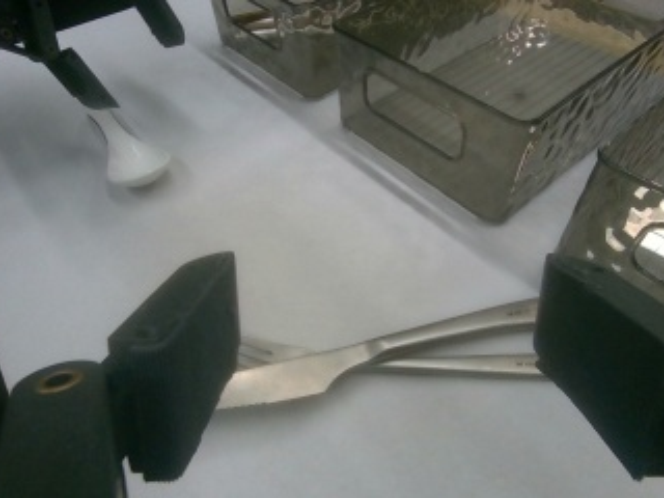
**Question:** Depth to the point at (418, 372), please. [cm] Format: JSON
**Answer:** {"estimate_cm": 21.8}

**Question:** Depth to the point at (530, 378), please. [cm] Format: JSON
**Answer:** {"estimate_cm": 21.3}

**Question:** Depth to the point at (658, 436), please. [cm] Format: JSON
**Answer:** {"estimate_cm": 6.7}

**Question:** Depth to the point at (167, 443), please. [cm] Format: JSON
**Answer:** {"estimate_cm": 7.1}

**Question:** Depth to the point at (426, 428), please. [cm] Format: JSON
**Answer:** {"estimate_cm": 20.3}

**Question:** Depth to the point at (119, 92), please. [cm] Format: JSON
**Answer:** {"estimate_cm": 39.9}

